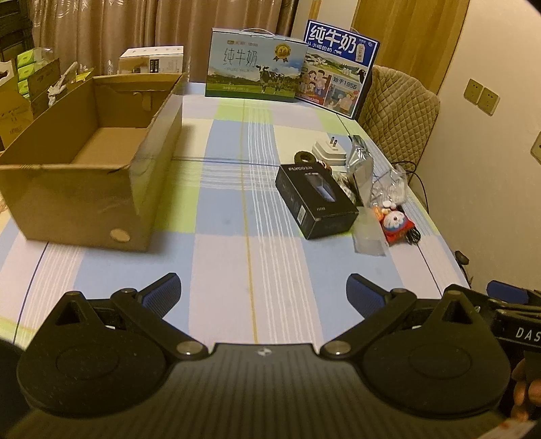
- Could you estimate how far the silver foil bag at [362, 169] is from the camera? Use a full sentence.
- The silver foil bag at [362, 169] appears at a camera distance of 39.6 cm.
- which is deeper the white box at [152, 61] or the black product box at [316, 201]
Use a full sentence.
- Comparing the black product box at [316, 201] and the white box at [152, 61], the more distant object is the white box.
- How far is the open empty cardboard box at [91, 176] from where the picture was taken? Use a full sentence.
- Relative to the camera, the open empty cardboard box at [91, 176] sits at a depth of 19.7 cm.
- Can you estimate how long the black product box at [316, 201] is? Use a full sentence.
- The length of the black product box at [316, 201] is about 13.8 cm.
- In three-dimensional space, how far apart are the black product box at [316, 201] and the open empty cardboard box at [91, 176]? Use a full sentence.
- The straight-line distance between the black product box at [316, 201] and the open empty cardboard box at [91, 176] is 28.4 cm.
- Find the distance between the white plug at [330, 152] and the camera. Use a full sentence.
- The range from the camera to the white plug at [330, 152] is 50.2 cm.
